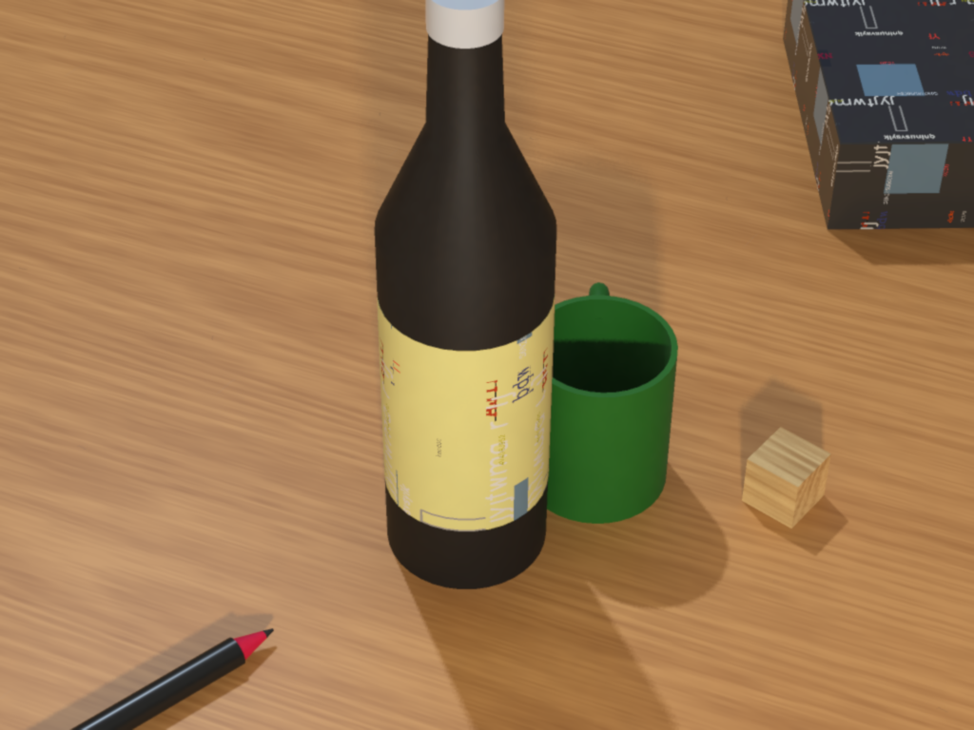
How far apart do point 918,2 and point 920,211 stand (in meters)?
0.146

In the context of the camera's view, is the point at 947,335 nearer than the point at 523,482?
No

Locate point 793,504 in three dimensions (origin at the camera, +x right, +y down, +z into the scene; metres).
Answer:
(0.145, 0.066, 0.964)

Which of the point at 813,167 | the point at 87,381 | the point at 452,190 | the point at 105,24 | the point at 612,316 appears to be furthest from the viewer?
the point at 105,24

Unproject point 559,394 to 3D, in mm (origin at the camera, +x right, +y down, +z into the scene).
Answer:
(33, 14, 927)

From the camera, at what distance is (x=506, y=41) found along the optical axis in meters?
1.277

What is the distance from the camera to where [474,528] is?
91.7 centimetres

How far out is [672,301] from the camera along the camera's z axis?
1.096m

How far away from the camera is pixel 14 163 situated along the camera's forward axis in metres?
1.183

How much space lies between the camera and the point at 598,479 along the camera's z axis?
956mm

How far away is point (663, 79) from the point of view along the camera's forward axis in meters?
1.248

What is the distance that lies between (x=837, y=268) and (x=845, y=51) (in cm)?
13.5

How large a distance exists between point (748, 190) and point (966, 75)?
5.41 inches

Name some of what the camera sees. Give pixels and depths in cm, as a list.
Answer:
- cube (786, 477): 96.0 cm

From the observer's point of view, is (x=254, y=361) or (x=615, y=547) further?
(x=254, y=361)

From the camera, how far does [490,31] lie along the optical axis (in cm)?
76.9

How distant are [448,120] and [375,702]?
26.8cm

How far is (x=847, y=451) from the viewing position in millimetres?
1013
